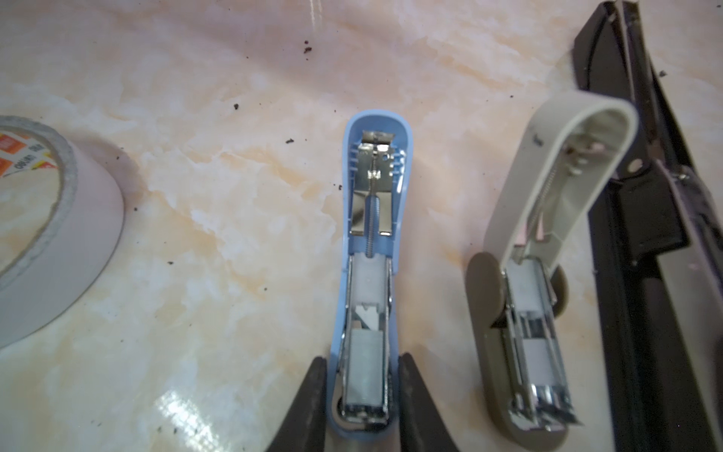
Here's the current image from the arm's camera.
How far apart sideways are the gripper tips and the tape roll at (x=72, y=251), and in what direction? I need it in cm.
For the tape roll at (x=72, y=251): 10.9 cm to the left.
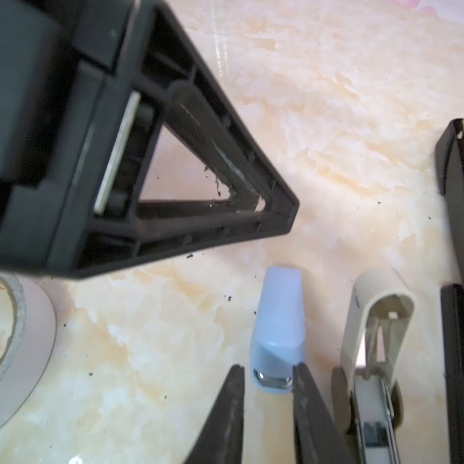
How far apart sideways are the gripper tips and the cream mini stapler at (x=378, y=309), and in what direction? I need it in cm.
For the cream mini stapler at (x=378, y=309): 4.7 cm to the right.
